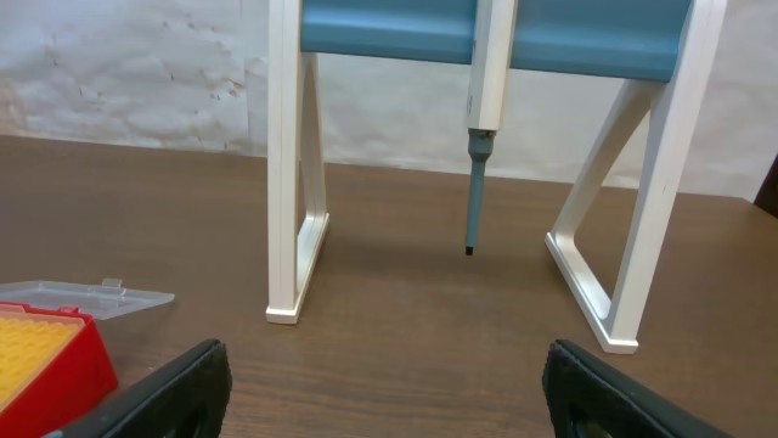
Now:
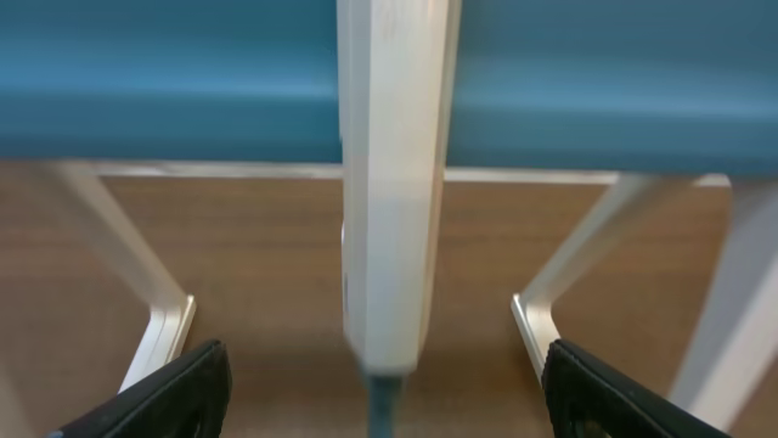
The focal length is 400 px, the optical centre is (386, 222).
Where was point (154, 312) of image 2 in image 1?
[308, 212]
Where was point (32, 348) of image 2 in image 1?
[229, 230]
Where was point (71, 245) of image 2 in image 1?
[239, 186]
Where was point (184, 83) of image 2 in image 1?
[414, 26]
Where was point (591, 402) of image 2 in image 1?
on the gripper
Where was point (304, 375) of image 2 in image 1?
[402, 259]
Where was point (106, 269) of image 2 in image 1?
[264, 200]
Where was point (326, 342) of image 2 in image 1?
[415, 246]
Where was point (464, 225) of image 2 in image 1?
[512, 199]
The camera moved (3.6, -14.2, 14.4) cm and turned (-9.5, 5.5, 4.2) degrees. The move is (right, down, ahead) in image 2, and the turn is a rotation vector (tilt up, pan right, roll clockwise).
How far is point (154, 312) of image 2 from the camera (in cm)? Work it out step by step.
In image 1: (308, 212)
Lens distortion: small
Corrected for the turn = (308, 212) rotated by (9.5, -5.5, -4.2) degrees = (262, 151)
Parallax in y = 151 - 312 = -161 px
Pixels from centre = 151 - 222 = -71 px
Depth = (focal length * move down - pixels from centre * move ahead) / parallax = (400 * (-14.2) - (-71) * 14.4) / (-161) = (-5680 - (-1022.4)) / (-161) = -4657.6 / (-161) = 28.9 cm
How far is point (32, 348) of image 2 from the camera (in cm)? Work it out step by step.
In image 1: (229, 230)
Lens distortion: small
Corrected for the turn = (229, 230) rotated by (9.5, -5.5, -4.2) degrees = (180, 176)
Parallax in y = 176 - 348 = -172 px
Pixels from centre = 176 - 222 = -46 px
Depth = (focal length * move down - pixels from centre * move ahead) / parallax = (400 * (-14.2) - (-46) * 14.4) / (-172) = (-5680 - (-662.4)) / (-172) = -5017.6 / (-172) = 29.2 cm
